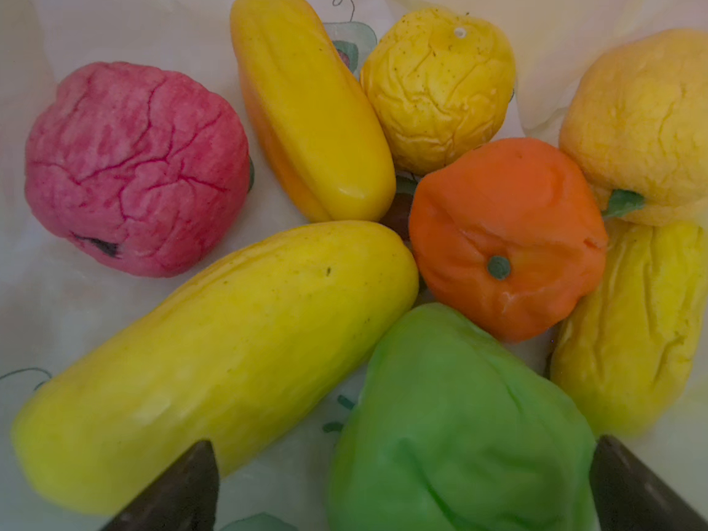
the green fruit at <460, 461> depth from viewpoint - 4.1 inches
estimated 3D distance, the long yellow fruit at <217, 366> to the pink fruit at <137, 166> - 2.5 inches
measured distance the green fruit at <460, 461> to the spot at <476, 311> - 2.0 inches
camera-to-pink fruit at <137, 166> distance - 5.3 inches
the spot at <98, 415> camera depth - 4.5 inches
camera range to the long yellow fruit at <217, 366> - 4.6 inches
